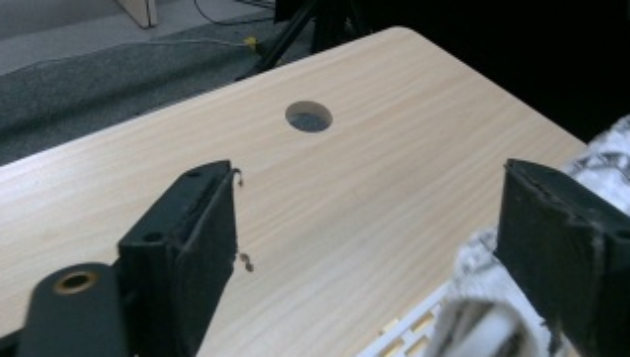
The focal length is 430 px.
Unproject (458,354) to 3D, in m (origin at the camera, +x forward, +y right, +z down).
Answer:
(0.121, 0.040, 0.049)

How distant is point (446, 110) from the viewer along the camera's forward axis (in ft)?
1.593

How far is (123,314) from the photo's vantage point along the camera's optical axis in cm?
6.1

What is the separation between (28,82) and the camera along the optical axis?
1.287 meters

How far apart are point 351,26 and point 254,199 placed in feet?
4.136

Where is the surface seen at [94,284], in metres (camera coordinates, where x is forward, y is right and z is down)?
(0.065, -0.032, 0.015)

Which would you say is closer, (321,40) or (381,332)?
(381,332)

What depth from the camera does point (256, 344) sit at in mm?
291

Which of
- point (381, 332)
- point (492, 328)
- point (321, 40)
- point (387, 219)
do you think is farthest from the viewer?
point (321, 40)

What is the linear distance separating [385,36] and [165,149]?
33.7cm

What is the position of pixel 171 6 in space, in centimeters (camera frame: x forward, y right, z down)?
(166.0, -55.6, -66.7)

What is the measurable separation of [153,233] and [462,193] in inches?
14.70

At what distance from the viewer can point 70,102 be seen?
49.82 inches

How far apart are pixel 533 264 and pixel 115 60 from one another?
1.552 metres

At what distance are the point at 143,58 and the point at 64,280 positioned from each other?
1532 millimetres

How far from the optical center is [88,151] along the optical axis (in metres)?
0.375

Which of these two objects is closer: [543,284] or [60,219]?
[543,284]

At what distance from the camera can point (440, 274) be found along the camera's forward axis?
344 mm

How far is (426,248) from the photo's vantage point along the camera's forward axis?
35.9cm

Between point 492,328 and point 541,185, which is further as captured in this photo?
point 492,328

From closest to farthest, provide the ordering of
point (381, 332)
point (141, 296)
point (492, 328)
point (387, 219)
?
point (141, 296), point (492, 328), point (381, 332), point (387, 219)

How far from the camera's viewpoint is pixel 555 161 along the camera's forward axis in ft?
1.484

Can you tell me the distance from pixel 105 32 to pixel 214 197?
1.661 meters
